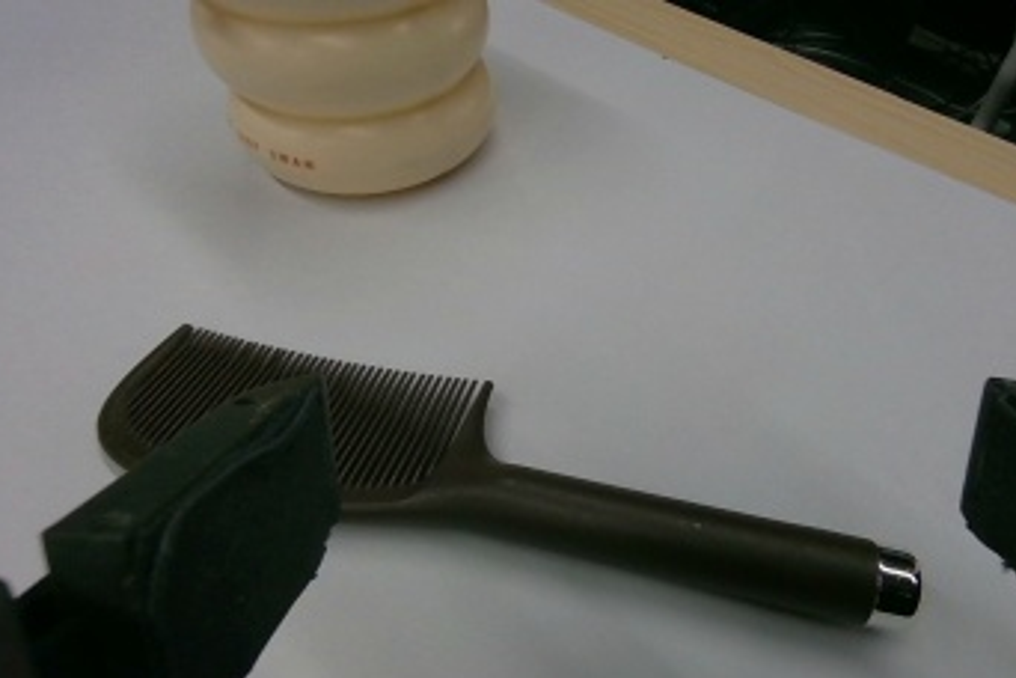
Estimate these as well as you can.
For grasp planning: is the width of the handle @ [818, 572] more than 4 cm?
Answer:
No.
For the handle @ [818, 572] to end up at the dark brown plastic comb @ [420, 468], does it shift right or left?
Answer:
left
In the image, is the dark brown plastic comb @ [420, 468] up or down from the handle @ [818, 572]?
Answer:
up
